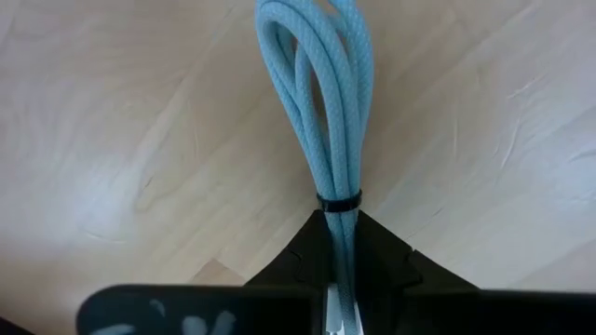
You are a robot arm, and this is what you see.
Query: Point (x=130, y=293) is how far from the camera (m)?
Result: about 0.036 meters
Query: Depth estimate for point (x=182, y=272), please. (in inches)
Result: about 4.8 inches
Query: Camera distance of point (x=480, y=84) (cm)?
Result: about 8.4 centimeters
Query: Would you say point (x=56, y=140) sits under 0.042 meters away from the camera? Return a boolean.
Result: false
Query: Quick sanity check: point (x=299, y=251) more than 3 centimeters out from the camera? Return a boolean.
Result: true
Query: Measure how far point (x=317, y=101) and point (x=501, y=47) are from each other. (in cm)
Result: about 5.1 centimeters
